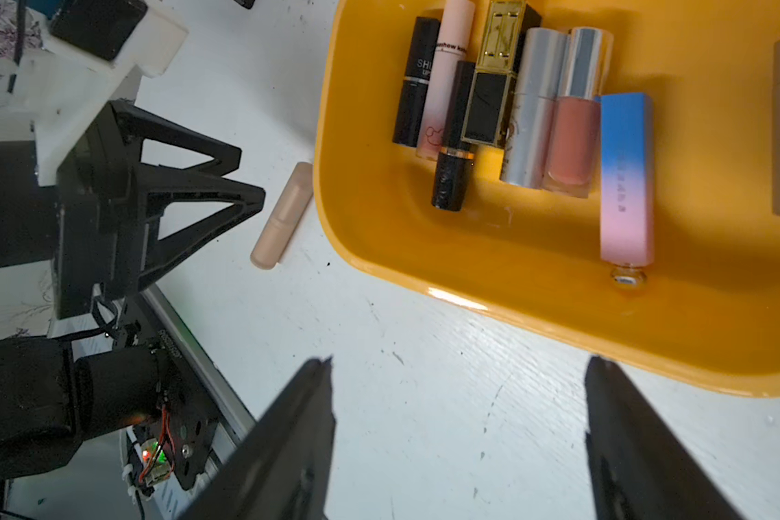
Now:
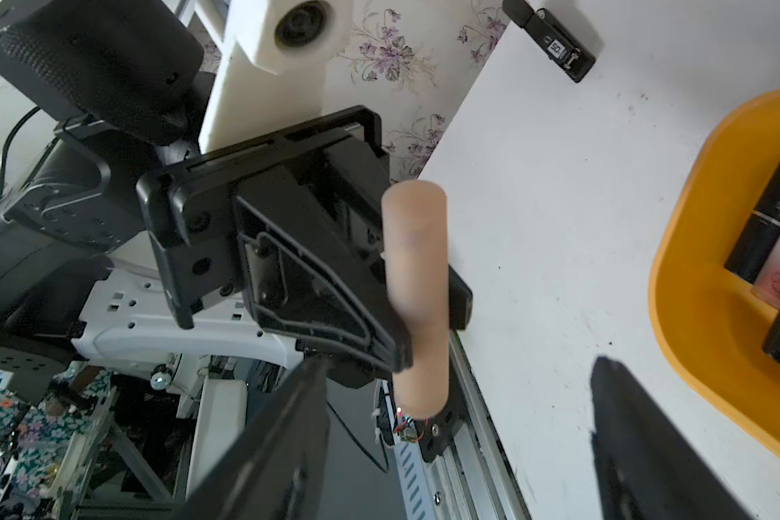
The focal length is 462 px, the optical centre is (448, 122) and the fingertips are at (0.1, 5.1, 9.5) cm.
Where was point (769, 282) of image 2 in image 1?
[426, 139]
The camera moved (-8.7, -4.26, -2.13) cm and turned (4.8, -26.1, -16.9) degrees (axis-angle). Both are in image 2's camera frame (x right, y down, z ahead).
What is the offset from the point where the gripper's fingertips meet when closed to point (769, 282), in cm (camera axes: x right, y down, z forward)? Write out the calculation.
Match in image 1: (426, 139)
Lens distortion: small
Corrected for the turn = (426, 139) rotated by (-4.8, 26.1, 16.9) degrees = (634, 207)
Disparity in x = 634 - 769 = -135 px
Pixels from centre = 634 - 448 = 186 px
Depth = (focal length * move right - pixels from centre * move ahead) / disparity = (462 * (-8.7) - 186 * (-2.13)) / (-135) = (-4019.4 - (-396.18)) / (-135) = -3623.22 / (-135) = 26.8 cm
Right of the camera ≈ 18.6 cm
Down from the camera ≈ 8.7 cm
Offset = (right, down, depth) - fingertips = (18.6, 8.7, 26.8) - (0.1, 5.1, 9.5) = (18.5, 3.6, 17.3) cm
Would closing now pinch that exact spot? no
